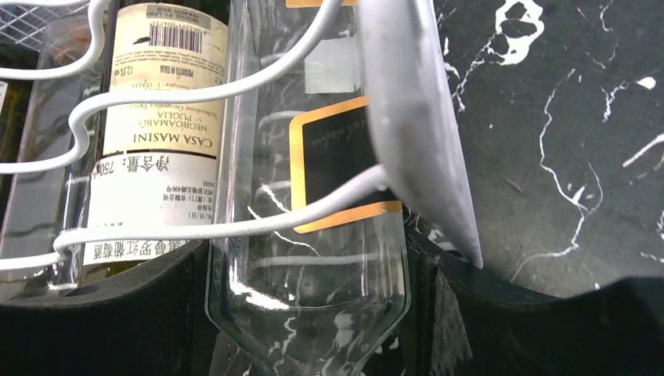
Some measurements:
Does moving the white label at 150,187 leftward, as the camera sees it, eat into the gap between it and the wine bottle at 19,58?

Yes

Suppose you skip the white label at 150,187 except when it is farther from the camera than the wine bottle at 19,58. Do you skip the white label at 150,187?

Yes

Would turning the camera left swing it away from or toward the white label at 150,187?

Toward

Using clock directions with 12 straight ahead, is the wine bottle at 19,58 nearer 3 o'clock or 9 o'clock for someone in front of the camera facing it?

3 o'clock

